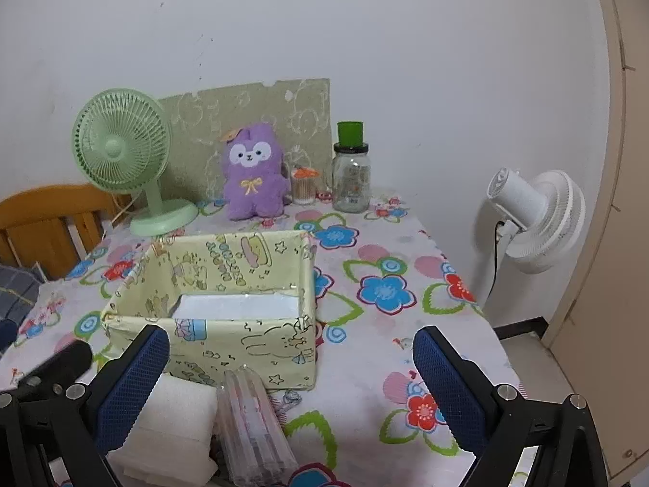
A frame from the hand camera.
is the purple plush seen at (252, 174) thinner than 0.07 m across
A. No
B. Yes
A. No
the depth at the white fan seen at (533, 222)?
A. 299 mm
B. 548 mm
B. 548 mm
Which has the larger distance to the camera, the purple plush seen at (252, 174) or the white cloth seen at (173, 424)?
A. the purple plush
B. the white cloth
A. the purple plush
